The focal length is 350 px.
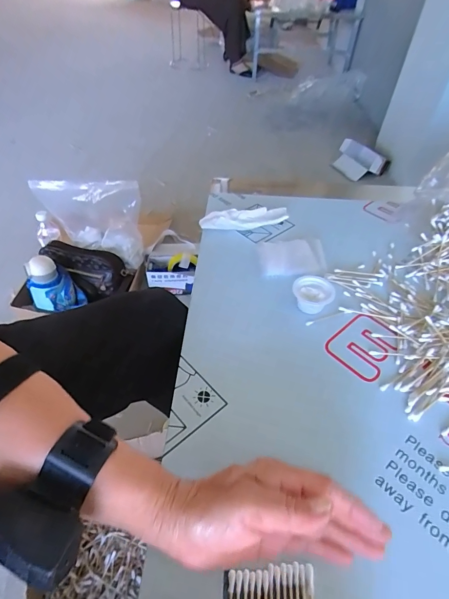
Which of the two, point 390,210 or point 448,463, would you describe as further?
point 390,210

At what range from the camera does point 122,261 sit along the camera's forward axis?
3.442 feet

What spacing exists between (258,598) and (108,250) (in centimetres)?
91.8

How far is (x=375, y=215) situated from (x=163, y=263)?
0.641 m

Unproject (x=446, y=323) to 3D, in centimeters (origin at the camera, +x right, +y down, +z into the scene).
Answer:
(27.8, 3.0, 43.2)

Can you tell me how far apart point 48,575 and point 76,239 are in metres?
0.966

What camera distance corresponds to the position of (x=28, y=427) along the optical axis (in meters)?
0.236

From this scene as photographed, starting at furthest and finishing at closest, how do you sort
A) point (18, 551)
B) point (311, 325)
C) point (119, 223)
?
point (119, 223) → point (311, 325) → point (18, 551)

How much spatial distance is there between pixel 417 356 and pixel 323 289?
13.5 centimetres

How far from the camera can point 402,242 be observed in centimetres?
54.4

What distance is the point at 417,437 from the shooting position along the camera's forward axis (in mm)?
349

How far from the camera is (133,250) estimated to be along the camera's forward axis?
3.454ft

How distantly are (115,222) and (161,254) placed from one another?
0.169 m

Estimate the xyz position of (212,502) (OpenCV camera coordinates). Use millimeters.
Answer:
(-8, 131, 223)

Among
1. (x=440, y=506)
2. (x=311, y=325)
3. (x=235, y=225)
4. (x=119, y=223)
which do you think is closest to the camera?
(x=440, y=506)

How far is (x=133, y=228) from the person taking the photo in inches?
39.83

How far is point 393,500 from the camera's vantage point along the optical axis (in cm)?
31.2

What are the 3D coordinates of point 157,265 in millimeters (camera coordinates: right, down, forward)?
(-205, -105, 1065)

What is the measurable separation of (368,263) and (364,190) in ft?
0.843

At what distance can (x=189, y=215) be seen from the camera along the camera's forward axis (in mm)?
1418

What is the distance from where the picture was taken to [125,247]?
1.041 meters

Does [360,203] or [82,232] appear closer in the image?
[360,203]

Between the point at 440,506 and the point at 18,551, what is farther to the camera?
the point at 440,506
